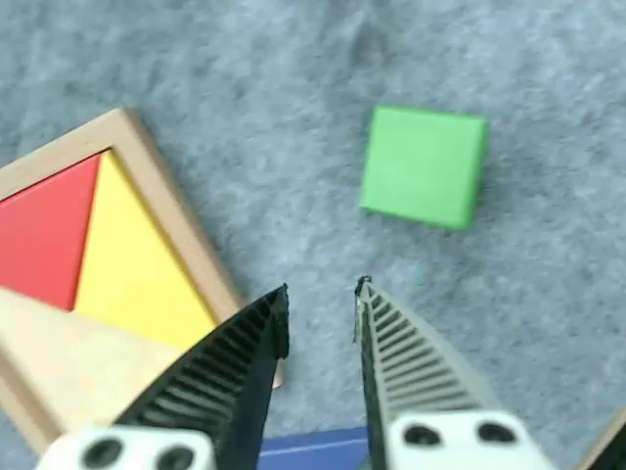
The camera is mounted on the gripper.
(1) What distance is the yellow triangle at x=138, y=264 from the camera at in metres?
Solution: 0.166
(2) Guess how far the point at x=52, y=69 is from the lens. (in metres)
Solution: 0.157
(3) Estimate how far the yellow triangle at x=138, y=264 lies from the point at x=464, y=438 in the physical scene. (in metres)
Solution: 0.132
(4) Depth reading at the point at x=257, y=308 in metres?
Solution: 0.117
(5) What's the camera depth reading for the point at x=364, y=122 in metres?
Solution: 0.153
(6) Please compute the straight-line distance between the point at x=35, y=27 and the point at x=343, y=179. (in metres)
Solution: 0.120
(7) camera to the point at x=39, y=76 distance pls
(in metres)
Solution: 0.158
